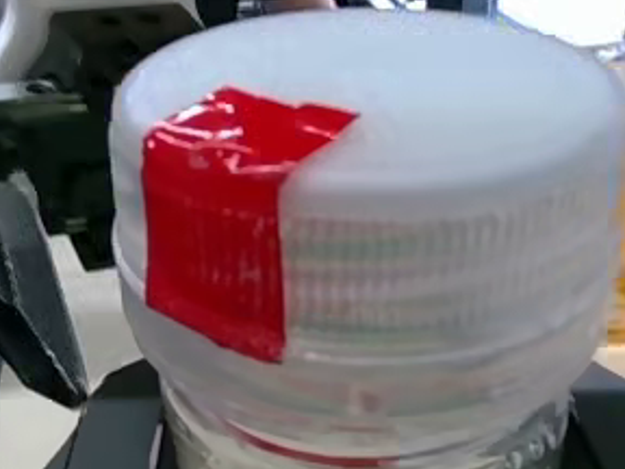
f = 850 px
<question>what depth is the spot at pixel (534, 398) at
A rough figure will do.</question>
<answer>Around 64 mm.</answer>
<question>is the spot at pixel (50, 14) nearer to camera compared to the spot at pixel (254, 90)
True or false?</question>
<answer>False</answer>
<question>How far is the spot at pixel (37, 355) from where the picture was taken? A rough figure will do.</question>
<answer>It's about 124 mm away.</answer>
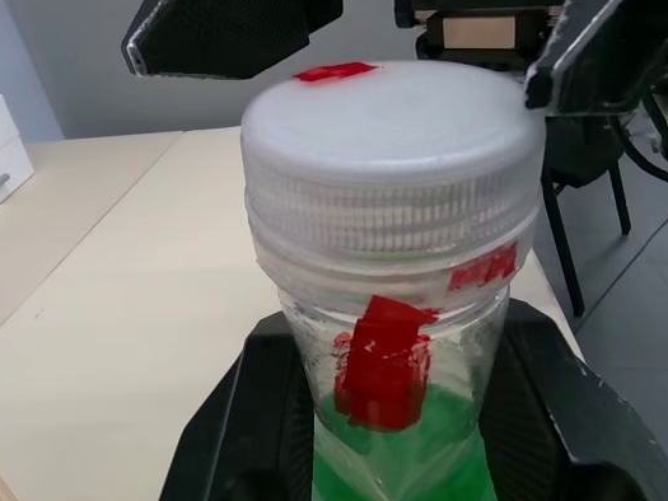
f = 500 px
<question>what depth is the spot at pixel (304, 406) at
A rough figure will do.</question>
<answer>Around 70 mm.</answer>
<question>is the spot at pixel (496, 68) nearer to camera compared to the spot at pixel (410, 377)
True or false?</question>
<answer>False</answer>
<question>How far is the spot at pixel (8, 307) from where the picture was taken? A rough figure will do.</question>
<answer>It's about 388 mm away.</answer>
